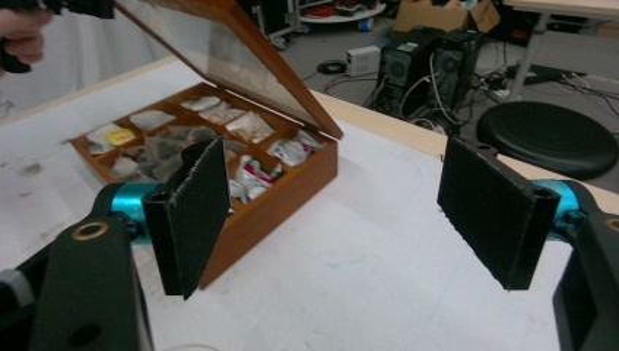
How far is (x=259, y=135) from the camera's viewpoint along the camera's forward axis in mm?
370

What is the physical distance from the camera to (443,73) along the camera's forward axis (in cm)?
159.5

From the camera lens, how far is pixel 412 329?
245 mm

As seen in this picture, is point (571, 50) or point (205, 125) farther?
point (571, 50)

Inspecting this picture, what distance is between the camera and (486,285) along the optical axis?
269mm

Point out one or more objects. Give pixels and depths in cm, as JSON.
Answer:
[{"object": "box", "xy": [269, 205], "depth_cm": 30.0}]

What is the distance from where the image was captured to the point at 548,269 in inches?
10.89

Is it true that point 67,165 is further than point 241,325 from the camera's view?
Yes

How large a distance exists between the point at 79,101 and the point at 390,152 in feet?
1.818

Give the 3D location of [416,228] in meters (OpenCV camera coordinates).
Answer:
(0.108, 0.054, 0.318)

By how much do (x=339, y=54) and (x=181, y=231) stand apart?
250.5 centimetres

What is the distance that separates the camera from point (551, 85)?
1.892 m

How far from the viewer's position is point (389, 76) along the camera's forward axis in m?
1.603

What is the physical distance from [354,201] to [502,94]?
1797mm

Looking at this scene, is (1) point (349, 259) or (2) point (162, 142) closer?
(1) point (349, 259)

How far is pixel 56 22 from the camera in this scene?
4.772 ft

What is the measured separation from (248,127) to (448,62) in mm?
1478

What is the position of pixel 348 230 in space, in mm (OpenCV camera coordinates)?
(39, 56, 321)
